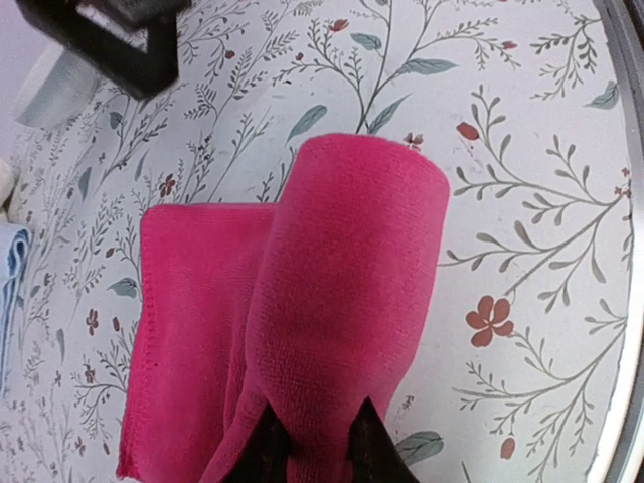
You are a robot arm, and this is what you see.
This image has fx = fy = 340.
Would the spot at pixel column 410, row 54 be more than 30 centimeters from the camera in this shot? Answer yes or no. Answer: no
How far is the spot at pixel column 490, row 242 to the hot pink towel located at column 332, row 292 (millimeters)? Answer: approximately 74 millimeters
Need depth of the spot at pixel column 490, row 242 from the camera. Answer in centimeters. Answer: approximately 11.9 centimeters
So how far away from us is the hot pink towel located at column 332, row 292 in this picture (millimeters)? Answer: approximately 81 millimeters
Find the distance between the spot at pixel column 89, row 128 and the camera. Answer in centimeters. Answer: approximately 26.7 centimeters
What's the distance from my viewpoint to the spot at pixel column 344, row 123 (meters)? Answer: approximately 0.158 meters
